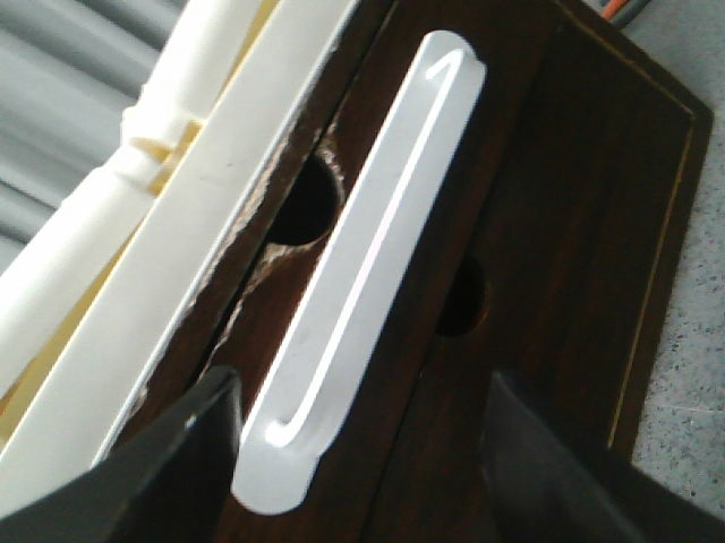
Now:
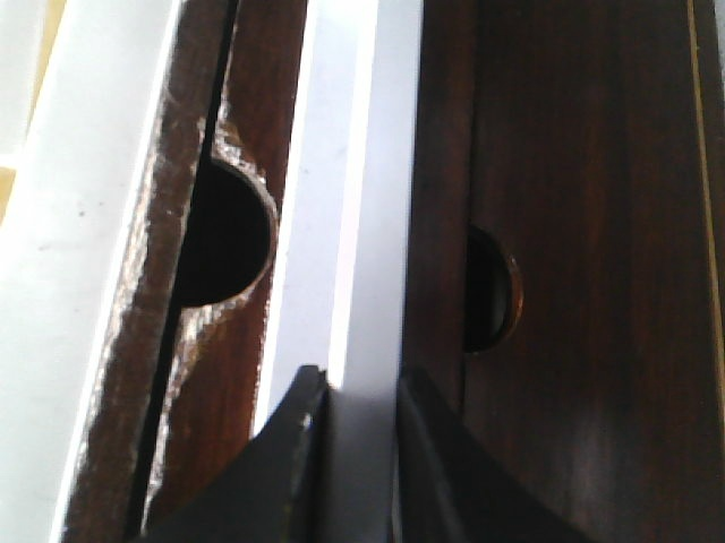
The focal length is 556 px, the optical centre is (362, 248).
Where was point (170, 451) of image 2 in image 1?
[237, 323]
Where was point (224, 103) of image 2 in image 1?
[334, 122]
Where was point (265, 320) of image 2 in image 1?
[315, 266]
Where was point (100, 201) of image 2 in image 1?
[241, 161]
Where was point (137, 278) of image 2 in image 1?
[252, 214]
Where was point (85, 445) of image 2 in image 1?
[194, 302]
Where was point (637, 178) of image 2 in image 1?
[599, 260]
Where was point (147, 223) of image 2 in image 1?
[268, 183]
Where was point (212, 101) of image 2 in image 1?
[328, 119]
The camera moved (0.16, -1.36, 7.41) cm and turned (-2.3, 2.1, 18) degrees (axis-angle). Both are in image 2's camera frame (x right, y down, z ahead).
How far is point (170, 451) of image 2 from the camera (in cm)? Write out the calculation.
Same point in image 1: (237, 323)
Lens distortion: small
Corrected for the turn = (237, 323) rotated by (2.3, -2.1, -18) degrees = (243, 339)
Shift in y = 339 − 451 = -112 px
Pixels from centre = 339 − 248 = 91 px
Depth = (focal length × move down − pixels from centre × move ahead) / shift = (556 × (-1.36) − 91 × 7.41) / (-112) = (-756.16 − 674.31) / (-112) = -1430.47 / (-112) = 12.8 cm
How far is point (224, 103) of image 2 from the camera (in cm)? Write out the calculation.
Same point in image 1: (334, 122)
Lens distortion: small
Corrected for the turn = (334, 122) rotated by (2.3, -2.1, -18) degrees = (272, 116)
Shift in x = 272 − 224 = 48 px
Pixels from centre = 272 − 362 = -90 px
Depth = (focal length × move right − pixels from centre × move ahead) / shift = (556 × 0.16 − (-90) × 7.41) / 48 = (88.96 − (-666.9)) / 48 = 755.86 / 48 = 15.7 cm
